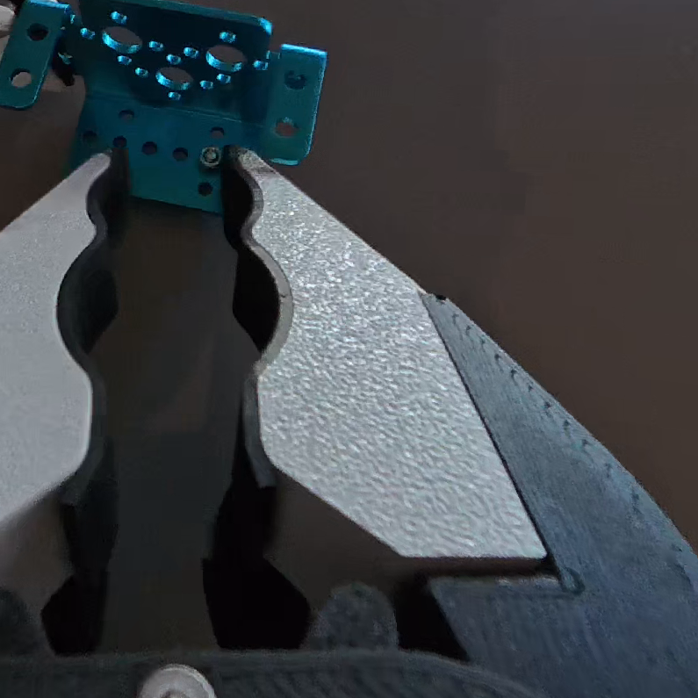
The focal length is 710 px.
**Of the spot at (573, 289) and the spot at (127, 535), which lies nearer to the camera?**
spot at (127, 535)

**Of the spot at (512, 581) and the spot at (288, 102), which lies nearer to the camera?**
spot at (512, 581)

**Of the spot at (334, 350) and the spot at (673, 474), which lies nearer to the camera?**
spot at (334, 350)

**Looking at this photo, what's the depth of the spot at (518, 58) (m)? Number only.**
0.187

